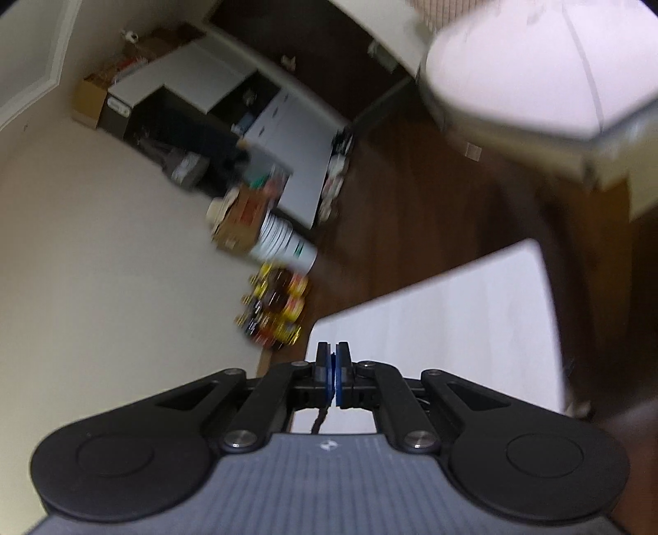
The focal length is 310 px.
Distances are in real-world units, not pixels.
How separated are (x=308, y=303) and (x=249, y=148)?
1274mm

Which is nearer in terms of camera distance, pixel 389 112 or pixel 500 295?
pixel 500 295

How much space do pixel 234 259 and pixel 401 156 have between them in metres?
1.38

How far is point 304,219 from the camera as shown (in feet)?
7.34

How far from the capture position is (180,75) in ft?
6.22

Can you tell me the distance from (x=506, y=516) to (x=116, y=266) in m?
1.98

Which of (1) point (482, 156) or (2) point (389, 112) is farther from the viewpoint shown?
(2) point (389, 112)

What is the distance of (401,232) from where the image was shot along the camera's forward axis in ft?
5.12

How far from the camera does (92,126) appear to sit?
1575mm

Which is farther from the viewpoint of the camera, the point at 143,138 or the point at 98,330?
the point at 143,138

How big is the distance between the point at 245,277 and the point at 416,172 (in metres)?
1.34

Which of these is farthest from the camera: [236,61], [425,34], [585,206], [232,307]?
[236,61]

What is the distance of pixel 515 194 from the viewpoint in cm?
104.9

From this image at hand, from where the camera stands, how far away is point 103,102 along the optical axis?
1436mm

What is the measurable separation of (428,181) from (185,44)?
2.71 meters

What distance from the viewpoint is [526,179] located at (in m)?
1.02

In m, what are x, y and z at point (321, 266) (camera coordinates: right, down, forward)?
(-0.060, -0.101, 2.061)

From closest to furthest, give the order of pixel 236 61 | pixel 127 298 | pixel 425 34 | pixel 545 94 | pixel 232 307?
pixel 545 94
pixel 425 34
pixel 127 298
pixel 232 307
pixel 236 61

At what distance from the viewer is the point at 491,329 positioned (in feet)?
0.79

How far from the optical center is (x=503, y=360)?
217 mm

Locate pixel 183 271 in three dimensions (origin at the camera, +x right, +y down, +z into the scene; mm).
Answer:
(-947, -65, 1803)

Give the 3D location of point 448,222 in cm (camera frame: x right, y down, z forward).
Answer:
(54.0, -27.2, 130.8)

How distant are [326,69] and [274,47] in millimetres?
615
